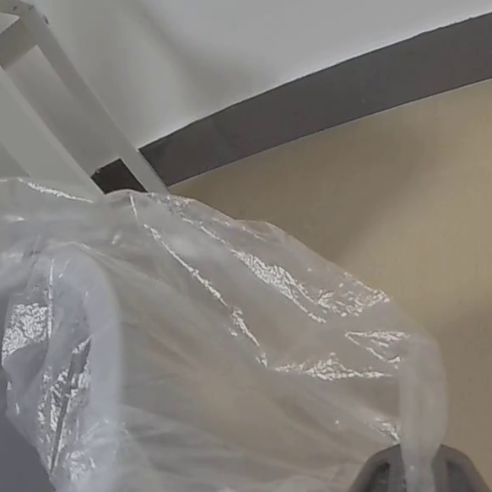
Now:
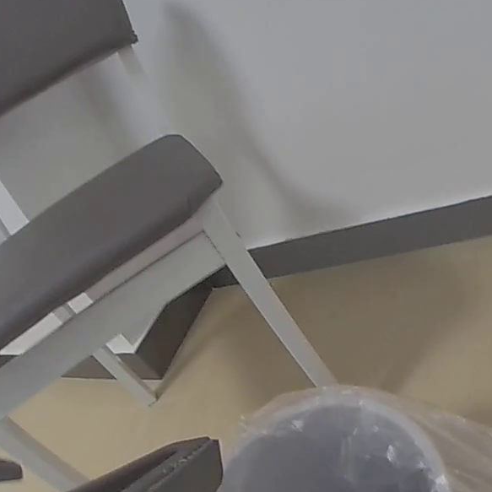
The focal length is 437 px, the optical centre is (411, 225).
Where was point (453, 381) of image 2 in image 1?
[391, 282]
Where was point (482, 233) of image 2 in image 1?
[446, 85]
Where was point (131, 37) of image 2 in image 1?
out of view
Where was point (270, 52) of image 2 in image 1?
out of view
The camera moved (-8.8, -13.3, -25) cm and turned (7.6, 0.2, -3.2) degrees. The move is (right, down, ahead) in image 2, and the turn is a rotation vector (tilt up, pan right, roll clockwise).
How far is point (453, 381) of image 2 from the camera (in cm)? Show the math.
In image 1: (391, 282)
Lens distortion: too large to triangulate
Estimated depth ≈ 63.8 cm
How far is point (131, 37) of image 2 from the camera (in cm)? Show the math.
In image 1: out of view, so can't triangulate
Estimated depth ≈ 58.0 cm
